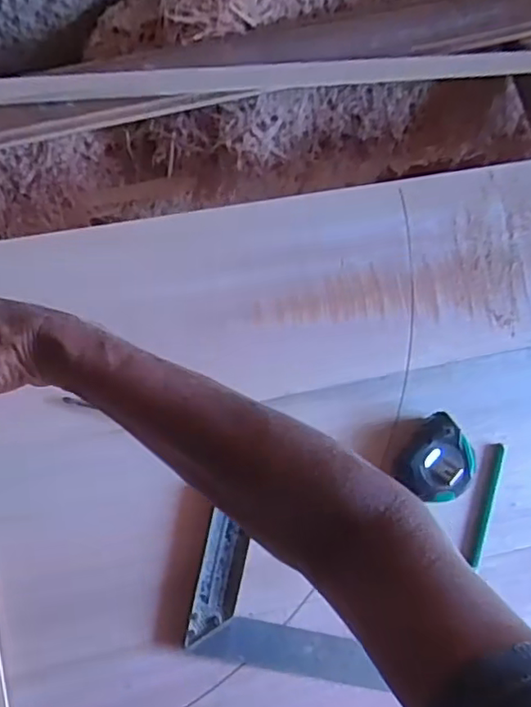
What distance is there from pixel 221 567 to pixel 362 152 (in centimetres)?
51.4

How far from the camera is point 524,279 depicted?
663 millimetres

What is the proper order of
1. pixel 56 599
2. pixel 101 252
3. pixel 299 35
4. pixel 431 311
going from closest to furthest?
pixel 56 599, pixel 101 252, pixel 431 311, pixel 299 35

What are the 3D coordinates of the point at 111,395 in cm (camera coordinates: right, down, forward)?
(-9.4, 2.8, 36.3)

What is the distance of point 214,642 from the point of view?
50.1 centimetres

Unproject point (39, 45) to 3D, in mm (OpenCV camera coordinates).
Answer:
(-238, -299, 708)

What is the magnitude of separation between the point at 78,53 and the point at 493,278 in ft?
1.595

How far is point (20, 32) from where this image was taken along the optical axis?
2.262 ft

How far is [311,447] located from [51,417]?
278mm

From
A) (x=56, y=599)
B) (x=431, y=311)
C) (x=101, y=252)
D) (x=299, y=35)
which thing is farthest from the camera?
(x=299, y=35)

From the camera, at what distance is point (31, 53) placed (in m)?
0.711

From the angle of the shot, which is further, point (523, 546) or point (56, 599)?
point (523, 546)

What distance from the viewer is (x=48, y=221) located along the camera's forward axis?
71.2 centimetres

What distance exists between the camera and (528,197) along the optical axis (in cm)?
68.0

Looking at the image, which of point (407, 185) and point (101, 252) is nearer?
point (101, 252)

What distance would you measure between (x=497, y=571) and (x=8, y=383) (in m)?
0.481

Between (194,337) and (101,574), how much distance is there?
0.758 feet

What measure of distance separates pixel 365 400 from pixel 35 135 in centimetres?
40.0

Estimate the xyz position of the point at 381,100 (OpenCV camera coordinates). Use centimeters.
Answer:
(12.0, -25.7, 77.5)

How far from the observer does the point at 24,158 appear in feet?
2.242

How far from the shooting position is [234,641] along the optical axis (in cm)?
50.5

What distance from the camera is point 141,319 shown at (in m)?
0.568

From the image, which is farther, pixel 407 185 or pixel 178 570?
pixel 407 185
